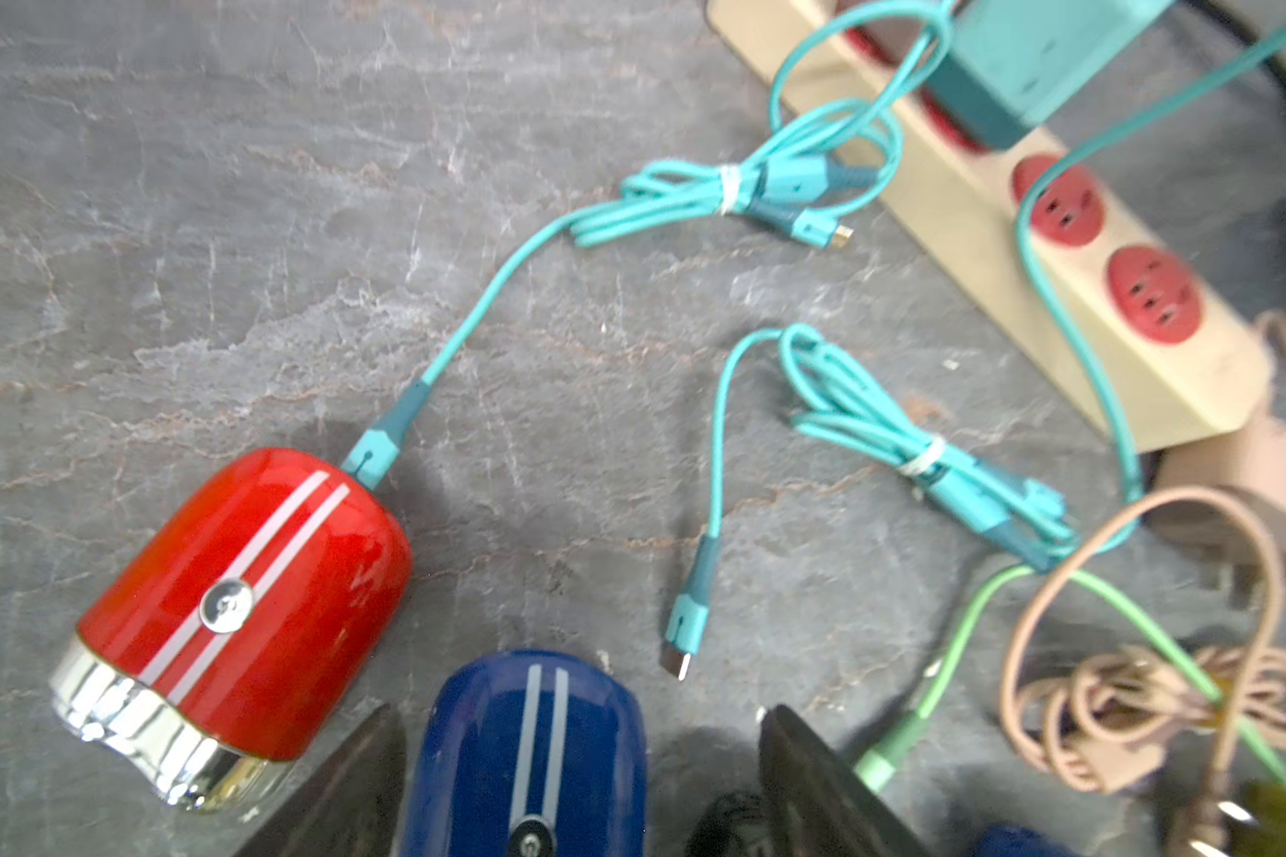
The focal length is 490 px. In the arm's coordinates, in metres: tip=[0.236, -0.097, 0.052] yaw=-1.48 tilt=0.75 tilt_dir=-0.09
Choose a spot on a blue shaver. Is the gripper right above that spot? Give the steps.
Blue shaver: pixel (534, 760)
Going straight down, the gripper lands at: (570, 698)
Offset right in the picture ≈ -0.008 m
Offset up in the picture ≈ -0.011 m
Picture right, in the arm's axes = (cos(yaw), sin(yaw)) = (cos(-1.48), sin(-1.48)) = (0.091, -0.996)
Picture up, in the arm's axes = (-sin(yaw), cos(yaw)) = (0.996, 0.091)
Move = offset right × picture right + offset up × picture up = -0.008 × (0.091, -0.996) + (-0.011) × (0.996, 0.091) = (-0.012, 0.007) m
New position = tip + move = (0.236, -0.097) + (-0.012, 0.007) = (0.224, -0.090) m
Length of the move = √((-0.012)² + 0.007²) = 0.014 m
Lined up (within 0.02 m)? 0.014 < 0.02, so yes
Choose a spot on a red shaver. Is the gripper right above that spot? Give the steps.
Red shaver: pixel (245, 599)
Going straight down, the gripper lands at: (570, 698)
Offset right in the picture ≈ -0.072 m
Offset up in the picture ≈ 0.021 m
Picture right, in the arm's axes = (cos(yaw), sin(yaw)) = (cos(-1.48), sin(-1.48)) = (0.091, -0.996)
Picture up, in the arm's axes = (-sin(yaw), cos(yaw)) = (0.996, 0.091)
Move = offset right × picture right + offset up × picture up = -0.072 × (0.091, -0.996) + 0.021 × (0.996, 0.091) = (0.014, 0.074) m
New position = tip + move = (0.236, -0.097) + (0.014, 0.074) = (0.250, -0.023) m
Length of the move = √(0.014² + 0.074²) = 0.075 m
Lined up (within 0.02 m)? 0.075 ≥ 0.02, so no
